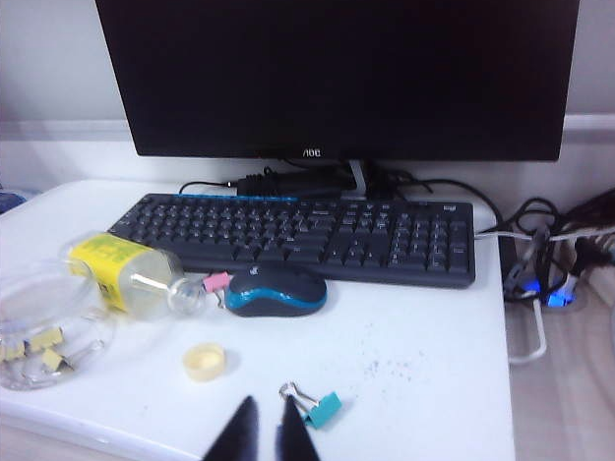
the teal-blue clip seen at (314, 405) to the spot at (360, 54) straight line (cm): 35.4
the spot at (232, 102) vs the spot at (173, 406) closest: spot at (173, 406)
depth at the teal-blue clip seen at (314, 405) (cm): 32.2
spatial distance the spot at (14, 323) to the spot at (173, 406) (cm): 14.4
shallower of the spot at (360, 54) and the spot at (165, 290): spot at (165, 290)
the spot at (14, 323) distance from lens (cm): 35.6
